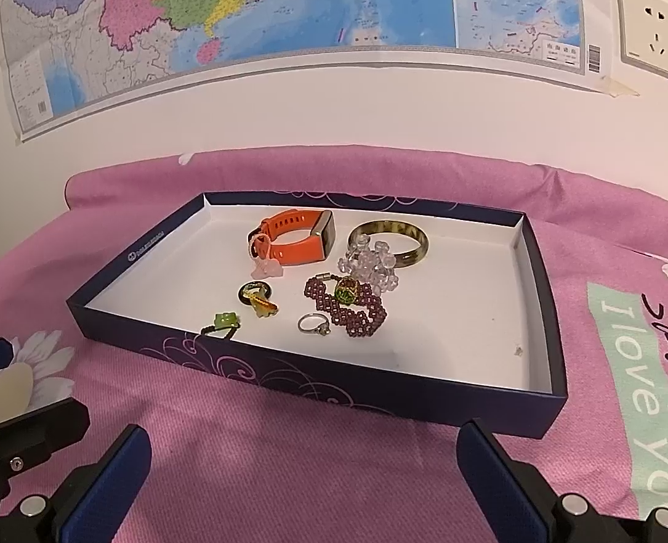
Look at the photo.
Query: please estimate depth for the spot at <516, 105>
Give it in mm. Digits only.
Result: 308
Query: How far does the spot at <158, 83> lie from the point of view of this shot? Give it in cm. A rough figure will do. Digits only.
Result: 40
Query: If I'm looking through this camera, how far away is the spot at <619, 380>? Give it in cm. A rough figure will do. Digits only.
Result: 16
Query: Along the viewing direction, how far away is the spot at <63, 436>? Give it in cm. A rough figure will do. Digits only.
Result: 11
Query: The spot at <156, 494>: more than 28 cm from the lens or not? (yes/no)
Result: No
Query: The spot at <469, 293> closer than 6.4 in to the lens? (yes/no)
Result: No
